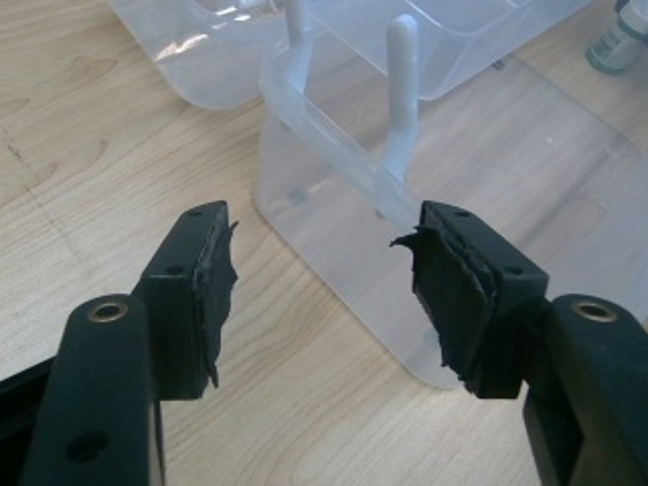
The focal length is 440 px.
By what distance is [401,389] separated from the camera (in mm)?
238

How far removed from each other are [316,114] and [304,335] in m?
0.119

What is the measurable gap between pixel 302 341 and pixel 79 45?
26.8 centimetres

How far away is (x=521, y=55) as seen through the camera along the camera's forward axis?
1.390 feet

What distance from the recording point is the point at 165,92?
304mm

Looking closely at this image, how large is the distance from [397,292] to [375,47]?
133 millimetres

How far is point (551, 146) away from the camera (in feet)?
1.198

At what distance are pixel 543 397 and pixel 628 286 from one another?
0.145m

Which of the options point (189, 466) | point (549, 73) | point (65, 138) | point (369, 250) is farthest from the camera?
point (549, 73)

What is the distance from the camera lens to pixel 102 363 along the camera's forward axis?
6.0 centimetres

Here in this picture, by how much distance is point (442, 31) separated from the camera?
0.143 metres

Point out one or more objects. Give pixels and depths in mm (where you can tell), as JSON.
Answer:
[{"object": "box wall", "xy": [341, 191]}, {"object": "bottle", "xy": [620, 37], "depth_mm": 420}]

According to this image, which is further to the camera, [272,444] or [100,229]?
[100,229]

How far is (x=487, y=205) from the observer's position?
0.317m

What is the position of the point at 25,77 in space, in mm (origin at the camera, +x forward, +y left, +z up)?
(283, 203, 112)

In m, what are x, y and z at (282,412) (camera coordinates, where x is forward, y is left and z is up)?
(0.218, 0.021, -0.084)

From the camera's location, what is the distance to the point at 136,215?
252 millimetres

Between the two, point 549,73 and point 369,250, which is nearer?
point 369,250
